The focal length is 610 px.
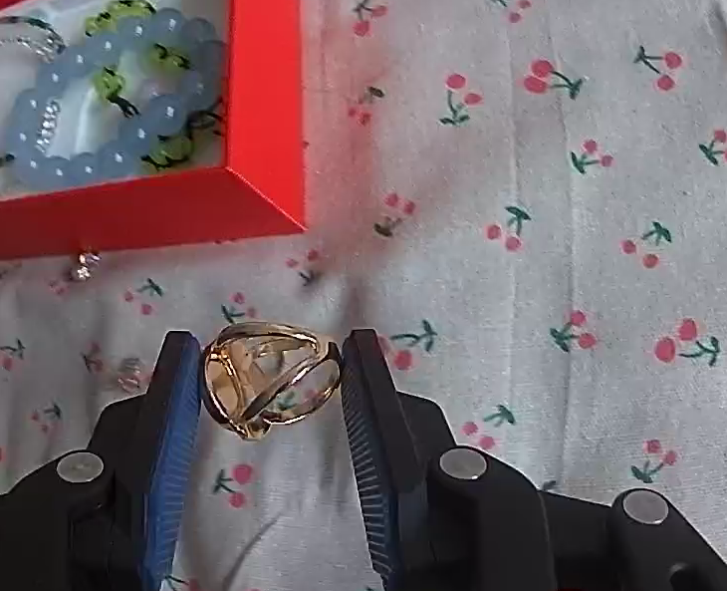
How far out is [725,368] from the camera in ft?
0.48

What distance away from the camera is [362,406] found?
4.01 inches

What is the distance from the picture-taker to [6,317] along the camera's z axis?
0.21 metres

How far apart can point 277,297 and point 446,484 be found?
11.3 centimetres

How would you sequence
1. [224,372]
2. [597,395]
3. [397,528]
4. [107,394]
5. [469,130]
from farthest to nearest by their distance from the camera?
[107,394]
[469,130]
[597,395]
[224,372]
[397,528]

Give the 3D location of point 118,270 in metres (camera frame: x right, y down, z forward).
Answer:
(-0.085, -0.007, 0.200)

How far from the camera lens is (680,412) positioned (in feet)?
0.49

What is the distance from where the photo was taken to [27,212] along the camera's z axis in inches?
6.39

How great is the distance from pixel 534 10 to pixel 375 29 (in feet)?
0.18

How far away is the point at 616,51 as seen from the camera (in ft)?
0.55

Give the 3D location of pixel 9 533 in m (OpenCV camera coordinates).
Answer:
(-0.042, 0.032, 0.063)

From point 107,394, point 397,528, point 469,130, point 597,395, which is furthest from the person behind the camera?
point 107,394

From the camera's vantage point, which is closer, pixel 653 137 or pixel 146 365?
pixel 653 137

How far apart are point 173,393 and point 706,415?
135 millimetres

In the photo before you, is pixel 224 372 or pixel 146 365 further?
pixel 146 365

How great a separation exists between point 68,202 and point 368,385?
0.10 metres

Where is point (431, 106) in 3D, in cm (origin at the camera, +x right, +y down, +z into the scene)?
(2.2, -5.7, 18.0)

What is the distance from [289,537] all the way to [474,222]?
0.343 feet

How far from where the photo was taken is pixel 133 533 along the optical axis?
71 millimetres

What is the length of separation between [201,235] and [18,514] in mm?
129

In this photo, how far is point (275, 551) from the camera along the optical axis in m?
0.17

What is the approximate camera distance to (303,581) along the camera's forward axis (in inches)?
6.44

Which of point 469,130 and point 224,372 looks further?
point 469,130
